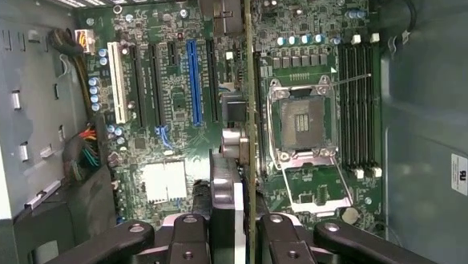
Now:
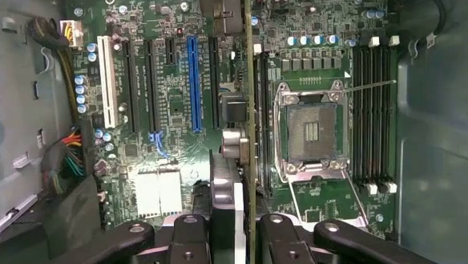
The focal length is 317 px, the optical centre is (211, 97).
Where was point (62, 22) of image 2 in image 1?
[76, 31]
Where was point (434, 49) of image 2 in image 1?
[409, 44]
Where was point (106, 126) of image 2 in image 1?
[118, 122]
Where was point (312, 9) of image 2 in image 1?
[299, 11]
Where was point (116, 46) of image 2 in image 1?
[124, 51]
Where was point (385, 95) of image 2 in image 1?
[369, 88]
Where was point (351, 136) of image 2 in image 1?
[339, 126]
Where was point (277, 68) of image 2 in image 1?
[269, 66]
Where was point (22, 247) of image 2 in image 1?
[50, 221]
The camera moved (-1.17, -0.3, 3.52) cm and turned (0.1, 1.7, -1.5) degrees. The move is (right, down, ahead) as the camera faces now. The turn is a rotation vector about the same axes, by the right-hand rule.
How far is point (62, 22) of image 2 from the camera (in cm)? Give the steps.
In image 1: (76, 31)
Lens distortion: small
Without the rotation = (76, 31) rotated by (-0.1, -1.7, 1.5) degrees = (67, 27)
Parallax in x = 67 − 62 = 5 px, too small to triangulate
Depth ≈ 27.5 cm
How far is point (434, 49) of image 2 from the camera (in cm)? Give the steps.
In image 1: (409, 44)
Lens distortion: small
Without the rotation = (409, 44) rotated by (-0.1, -1.7, 1.5) degrees = (397, 50)
Parallax in x = 397 − 434 = -37 px
Pixels from centre = 397 − 211 = 186 px
Depth = (focal length × move right − pixels from centre × move ahead) / parallax = (317 × (-1.17) − 186 × 3.52) / (-37) = (-370.89 − 654.72) / (-37) = -1025.61 / (-37) = 27.7 cm
